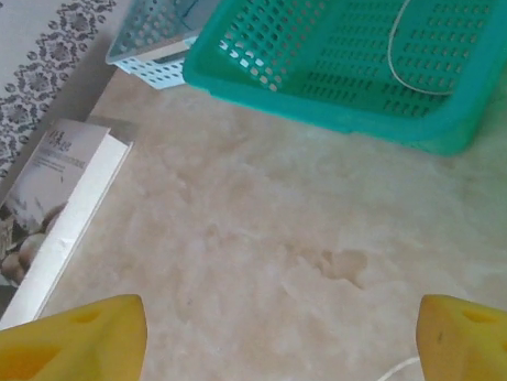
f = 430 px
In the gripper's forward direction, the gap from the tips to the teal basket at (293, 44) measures 38.1 centimetres.
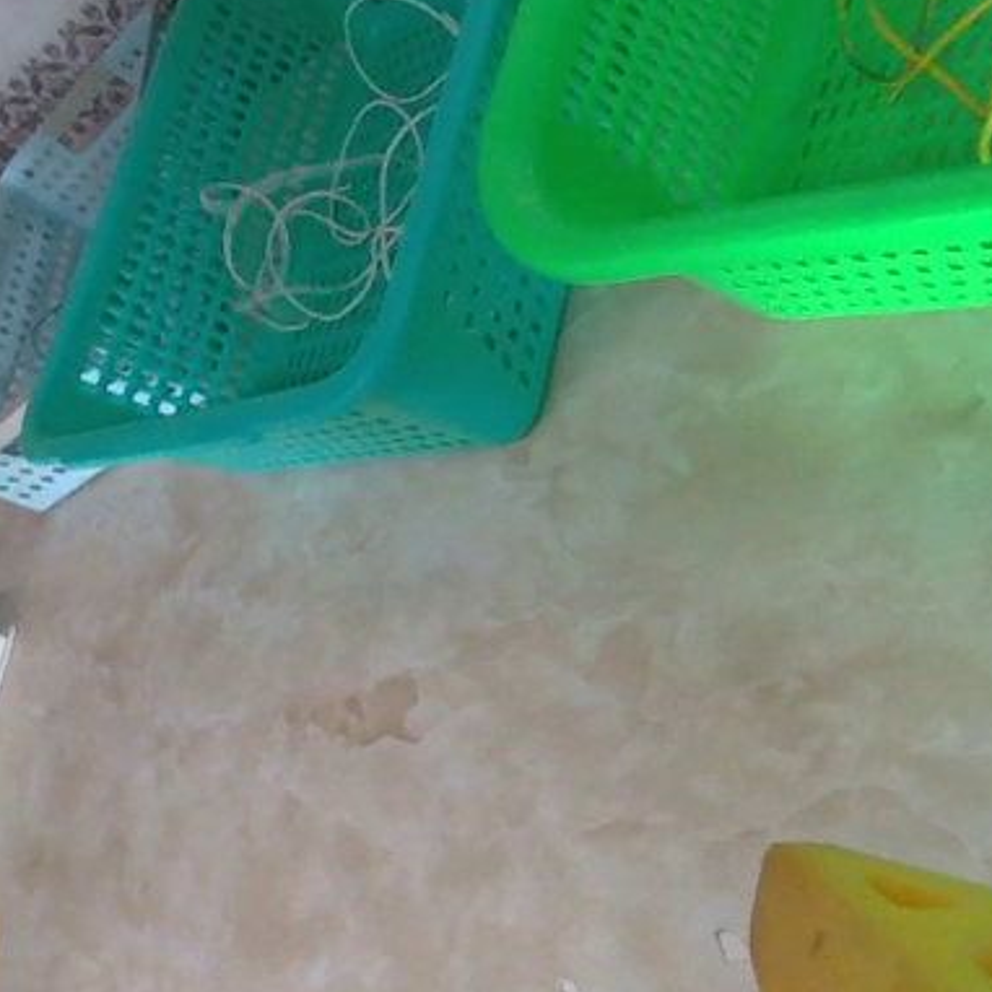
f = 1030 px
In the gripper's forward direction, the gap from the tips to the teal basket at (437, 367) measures 24.6 centimetres.
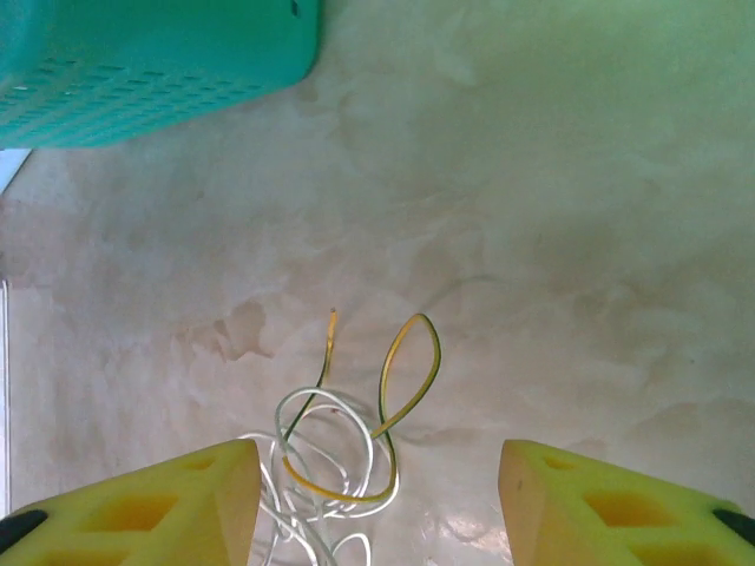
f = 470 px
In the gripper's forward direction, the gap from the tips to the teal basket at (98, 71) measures 8.3 centimetres.
